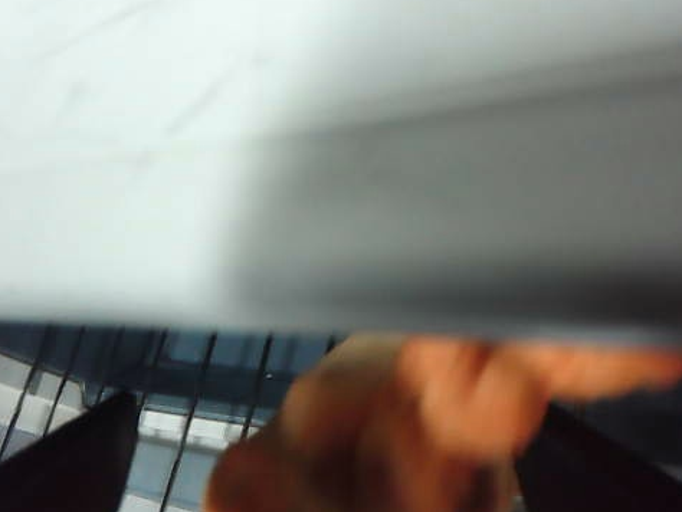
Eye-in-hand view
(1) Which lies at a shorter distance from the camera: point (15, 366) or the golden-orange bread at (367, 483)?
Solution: The golden-orange bread at (367, 483) is nearer the lens.
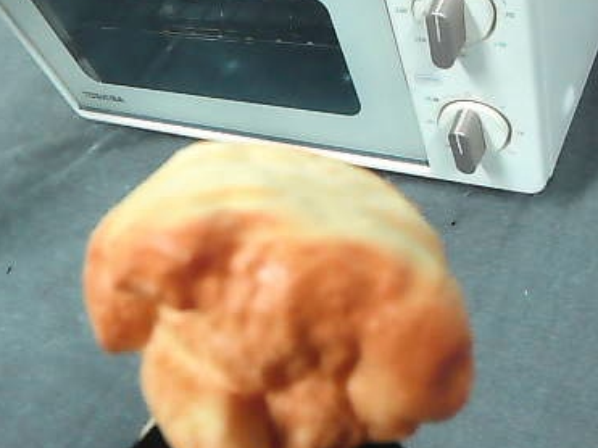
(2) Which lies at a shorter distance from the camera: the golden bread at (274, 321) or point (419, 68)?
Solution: The golden bread at (274, 321) is nearer the lens.
